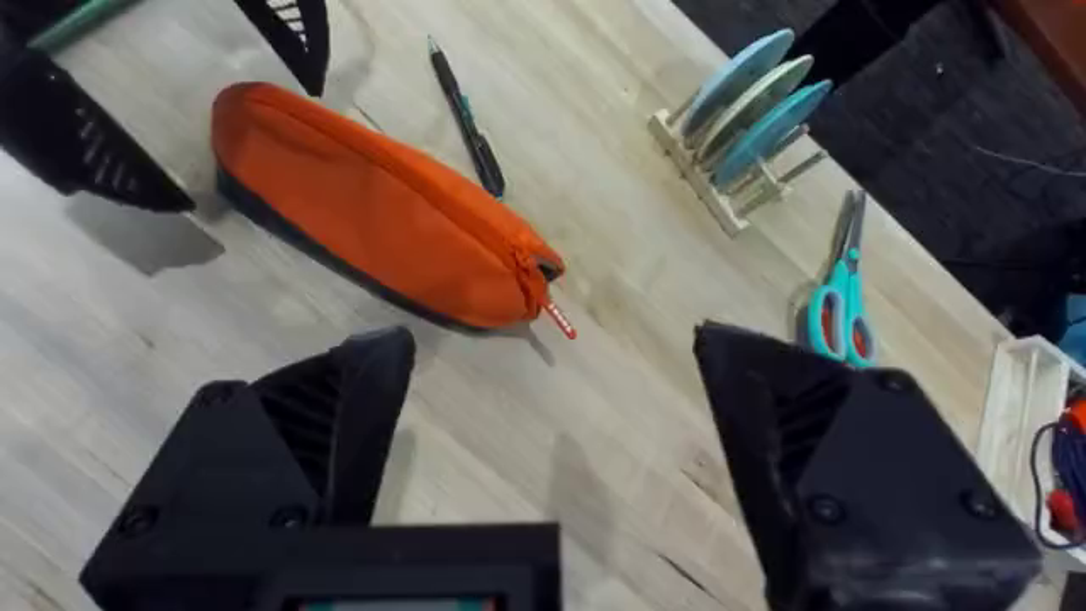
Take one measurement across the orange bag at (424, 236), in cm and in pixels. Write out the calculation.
Physical span ≈ 23.5 cm
Opposite edges: (213, 120), (556, 309)
Apparent span = sqrt((556 - 213)^2 + (309 - 120)^2) = 392 px
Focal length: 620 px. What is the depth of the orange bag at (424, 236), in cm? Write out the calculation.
Depth = focal length * physical span / apparent span = 620 * 23.5 / 392 = 37.2 cm
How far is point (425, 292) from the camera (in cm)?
39.6
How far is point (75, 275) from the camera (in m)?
0.37
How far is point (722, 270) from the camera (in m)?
0.54
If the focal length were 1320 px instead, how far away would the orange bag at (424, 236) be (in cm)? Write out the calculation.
Depth = focal length * physical span / apparent span = 1320 * 23.5 / 392 = 79.1 cm
